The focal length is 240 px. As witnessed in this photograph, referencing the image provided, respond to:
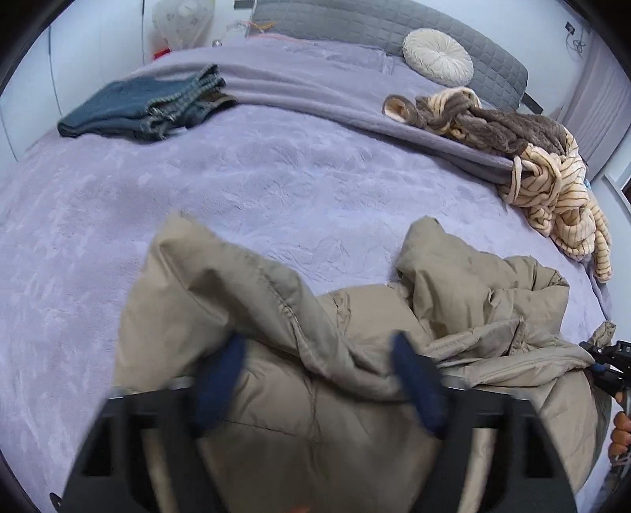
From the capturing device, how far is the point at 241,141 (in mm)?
287

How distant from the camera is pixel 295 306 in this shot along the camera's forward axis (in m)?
0.112

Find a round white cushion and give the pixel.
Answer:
[438,58]

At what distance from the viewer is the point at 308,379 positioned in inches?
4.76

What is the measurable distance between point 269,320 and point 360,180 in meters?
0.240

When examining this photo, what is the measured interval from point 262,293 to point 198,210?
15.3 centimetres

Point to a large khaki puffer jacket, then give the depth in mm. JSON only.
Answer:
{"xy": [354, 307], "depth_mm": 164}

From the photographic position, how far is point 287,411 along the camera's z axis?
108 mm

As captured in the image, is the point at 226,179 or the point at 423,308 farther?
the point at 226,179

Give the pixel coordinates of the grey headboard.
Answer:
(374, 24)

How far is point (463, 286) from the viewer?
0.166 meters

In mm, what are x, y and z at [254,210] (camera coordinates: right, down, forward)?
(-62, -57, 227)

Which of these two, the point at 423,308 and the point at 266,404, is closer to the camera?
the point at 266,404

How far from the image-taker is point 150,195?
0.201 metres

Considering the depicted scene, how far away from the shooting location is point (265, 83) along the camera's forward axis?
382 millimetres

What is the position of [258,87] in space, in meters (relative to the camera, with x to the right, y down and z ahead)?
(-0.119, -0.366, 0.380)

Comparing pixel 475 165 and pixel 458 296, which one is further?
pixel 475 165

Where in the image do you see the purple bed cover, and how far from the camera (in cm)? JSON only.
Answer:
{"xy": [236, 189], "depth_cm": 23.5}

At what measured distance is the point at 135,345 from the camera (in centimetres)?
8.4

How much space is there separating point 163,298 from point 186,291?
0.012 meters

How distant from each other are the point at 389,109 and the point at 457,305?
48.8 cm
